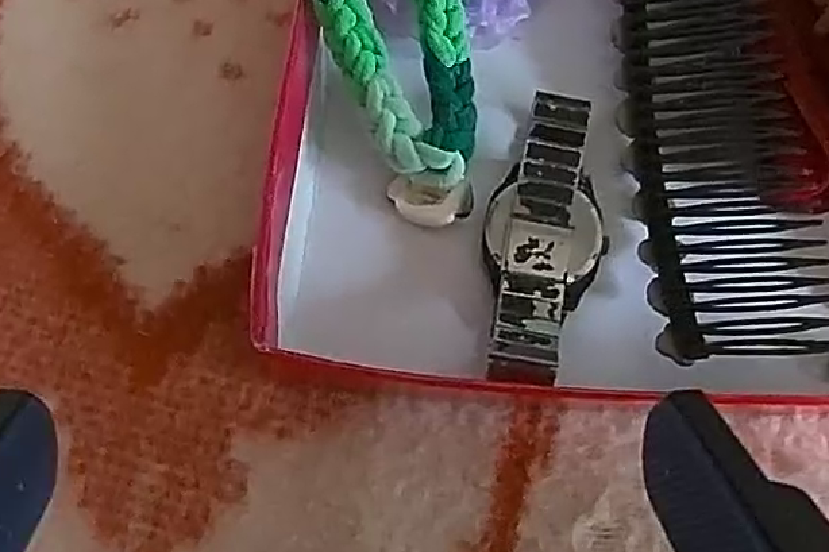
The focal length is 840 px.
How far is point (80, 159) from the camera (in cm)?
22.3
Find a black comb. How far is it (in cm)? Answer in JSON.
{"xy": [713, 128], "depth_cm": 20.2}
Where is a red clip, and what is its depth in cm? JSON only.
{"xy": [794, 155], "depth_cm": 19.3}
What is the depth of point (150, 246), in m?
0.209
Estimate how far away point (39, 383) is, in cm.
19.2
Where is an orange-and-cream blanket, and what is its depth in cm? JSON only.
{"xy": [65, 128], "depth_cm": 22.8}
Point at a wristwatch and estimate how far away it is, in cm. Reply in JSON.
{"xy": [544, 243], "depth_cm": 19.2}
